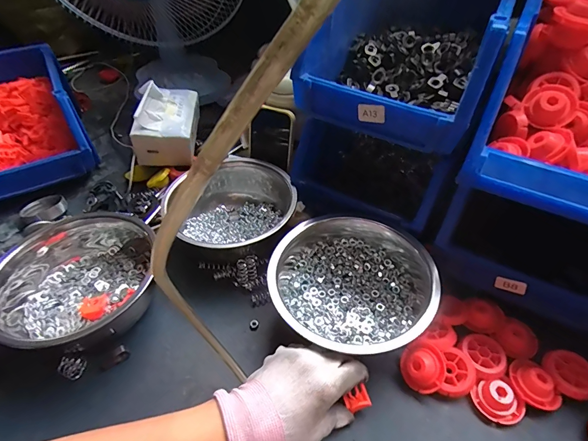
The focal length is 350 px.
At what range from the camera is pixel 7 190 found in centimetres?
57.3

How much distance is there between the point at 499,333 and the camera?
40.5 centimetres

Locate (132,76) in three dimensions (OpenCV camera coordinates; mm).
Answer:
(-404, -361, 878)

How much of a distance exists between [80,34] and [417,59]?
3.364 feet

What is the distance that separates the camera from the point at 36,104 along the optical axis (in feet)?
2.196

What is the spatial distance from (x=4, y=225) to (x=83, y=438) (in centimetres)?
44.4

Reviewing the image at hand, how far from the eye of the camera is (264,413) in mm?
302

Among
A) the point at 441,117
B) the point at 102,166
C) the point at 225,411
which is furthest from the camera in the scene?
the point at 102,166

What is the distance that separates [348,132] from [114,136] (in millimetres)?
507

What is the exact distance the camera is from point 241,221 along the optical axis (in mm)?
558

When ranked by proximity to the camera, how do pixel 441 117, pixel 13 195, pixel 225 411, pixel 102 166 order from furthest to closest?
pixel 102 166
pixel 13 195
pixel 441 117
pixel 225 411

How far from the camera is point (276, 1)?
27.91 inches

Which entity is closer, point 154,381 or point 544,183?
point 544,183

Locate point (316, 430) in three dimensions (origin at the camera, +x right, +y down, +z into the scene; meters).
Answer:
(0.020, 0.192, 0.320)

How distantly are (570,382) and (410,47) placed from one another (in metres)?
0.445

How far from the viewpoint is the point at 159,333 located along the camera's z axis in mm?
428

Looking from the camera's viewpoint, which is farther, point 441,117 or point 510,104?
point 510,104

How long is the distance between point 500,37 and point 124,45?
0.974 metres

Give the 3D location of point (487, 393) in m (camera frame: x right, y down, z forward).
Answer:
(0.202, 0.180, 0.364)

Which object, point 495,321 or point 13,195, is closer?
point 495,321

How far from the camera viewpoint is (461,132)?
1.132 feet

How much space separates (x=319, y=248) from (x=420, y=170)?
0.661ft

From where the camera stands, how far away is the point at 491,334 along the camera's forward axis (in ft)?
1.336
